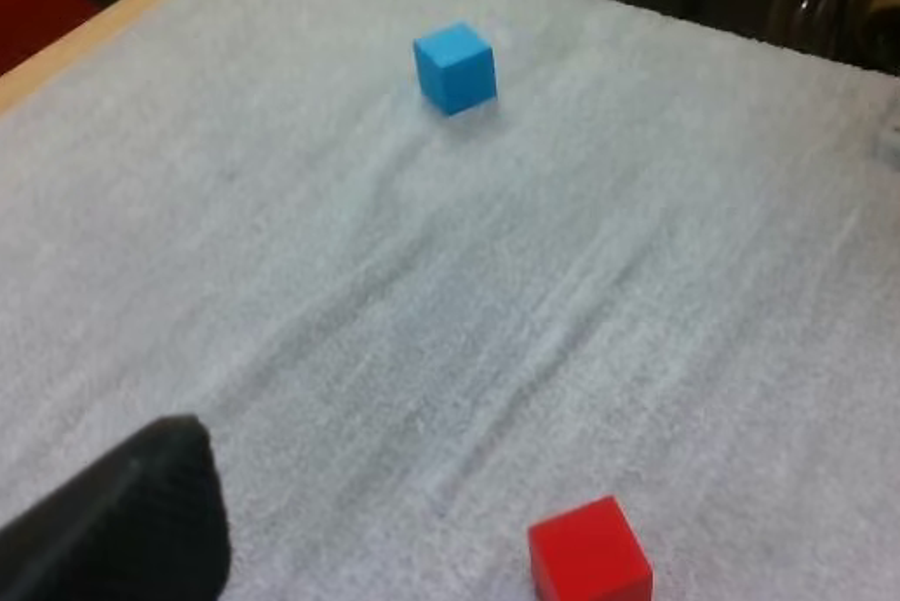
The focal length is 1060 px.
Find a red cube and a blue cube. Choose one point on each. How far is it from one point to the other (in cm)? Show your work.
Red cube: pixel (591, 554), depth ≈ 34.4 cm
Blue cube: pixel (455, 67), depth ≈ 57.1 cm
Gap across the image ≈ 19.8 cm
Depth gap = 57.1 - 34.4 = 22.7 cm
Total distance = sqrt(gap across the image^2 + depth gap^2) = sqrt(19.8^2 + 22.7^2) = 30.1 cm
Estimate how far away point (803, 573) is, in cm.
38.0
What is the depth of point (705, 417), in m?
0.430
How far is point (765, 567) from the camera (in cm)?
38.2
